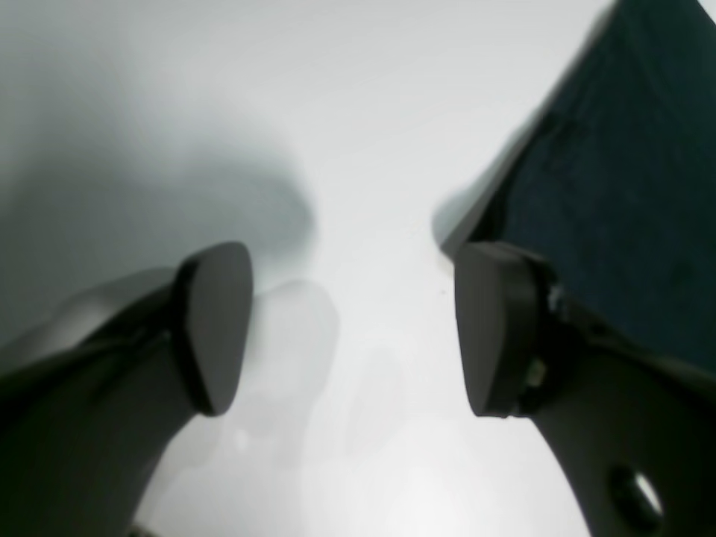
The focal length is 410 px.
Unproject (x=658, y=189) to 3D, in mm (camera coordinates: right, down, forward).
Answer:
(185, -49, 247)

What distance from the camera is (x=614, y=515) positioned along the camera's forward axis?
6.6 centimetres

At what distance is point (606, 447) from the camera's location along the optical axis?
0.067 meters

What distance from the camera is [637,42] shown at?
274 millimetres

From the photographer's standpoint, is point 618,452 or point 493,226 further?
point 493,226

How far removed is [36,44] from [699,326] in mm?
354

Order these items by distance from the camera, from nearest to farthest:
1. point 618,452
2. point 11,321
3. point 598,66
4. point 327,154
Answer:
point 618,452 < point 11,321 < point 327,154 < point 598,66

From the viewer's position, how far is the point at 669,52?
0.286 metres

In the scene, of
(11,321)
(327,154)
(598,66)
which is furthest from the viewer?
(598,66)

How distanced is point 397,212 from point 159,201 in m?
0.097

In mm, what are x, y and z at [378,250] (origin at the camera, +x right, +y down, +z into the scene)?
(9, -7, 176)

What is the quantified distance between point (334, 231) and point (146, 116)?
0.281 ft

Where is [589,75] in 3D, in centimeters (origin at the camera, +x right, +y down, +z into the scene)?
(14.3, -11.9, 24.9)

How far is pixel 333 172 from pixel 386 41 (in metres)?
0.082

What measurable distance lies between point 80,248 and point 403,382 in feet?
0.420

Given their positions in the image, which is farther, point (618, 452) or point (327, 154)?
point (327, 154)

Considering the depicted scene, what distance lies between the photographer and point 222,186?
0.161 m

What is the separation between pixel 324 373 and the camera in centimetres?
15.5

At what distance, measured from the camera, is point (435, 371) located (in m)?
0.169

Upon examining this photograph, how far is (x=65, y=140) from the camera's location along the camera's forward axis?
147 mm

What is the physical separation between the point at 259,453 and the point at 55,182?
0.391 ft

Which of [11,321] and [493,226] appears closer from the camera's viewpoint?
[11,321]

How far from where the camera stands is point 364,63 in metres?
0.198
